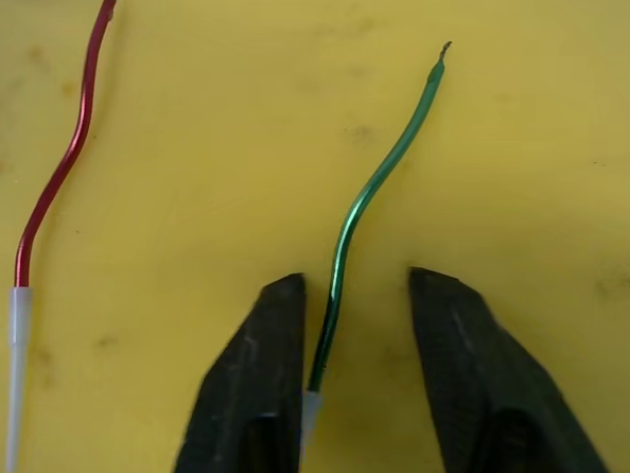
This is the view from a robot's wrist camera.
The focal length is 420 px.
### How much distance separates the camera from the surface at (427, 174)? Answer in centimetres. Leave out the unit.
10.6

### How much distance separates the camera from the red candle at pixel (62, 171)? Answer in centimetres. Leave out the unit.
11.9

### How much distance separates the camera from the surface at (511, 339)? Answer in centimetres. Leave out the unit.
7.0

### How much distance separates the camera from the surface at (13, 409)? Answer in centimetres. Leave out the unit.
10.7

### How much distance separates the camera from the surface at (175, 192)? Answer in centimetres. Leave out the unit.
11.6

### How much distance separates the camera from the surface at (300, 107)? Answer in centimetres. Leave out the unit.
11.6

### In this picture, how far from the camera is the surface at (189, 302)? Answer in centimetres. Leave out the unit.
10.8

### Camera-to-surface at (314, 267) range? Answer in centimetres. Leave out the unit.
10.5

